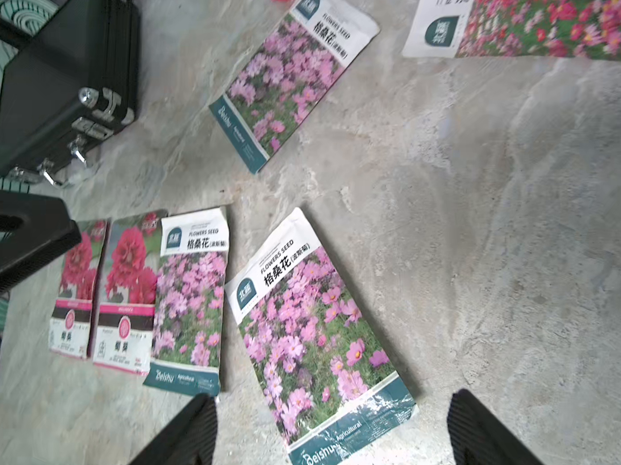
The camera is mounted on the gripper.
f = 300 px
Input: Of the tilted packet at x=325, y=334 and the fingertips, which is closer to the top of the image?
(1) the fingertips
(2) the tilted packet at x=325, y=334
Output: (2)
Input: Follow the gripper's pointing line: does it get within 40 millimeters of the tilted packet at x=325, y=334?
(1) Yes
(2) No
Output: (2)
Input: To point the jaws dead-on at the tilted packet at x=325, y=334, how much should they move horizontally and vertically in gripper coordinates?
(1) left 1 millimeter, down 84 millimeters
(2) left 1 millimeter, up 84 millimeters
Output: (1)
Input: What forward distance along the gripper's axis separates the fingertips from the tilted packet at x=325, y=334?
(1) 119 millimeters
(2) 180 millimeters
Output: (1)
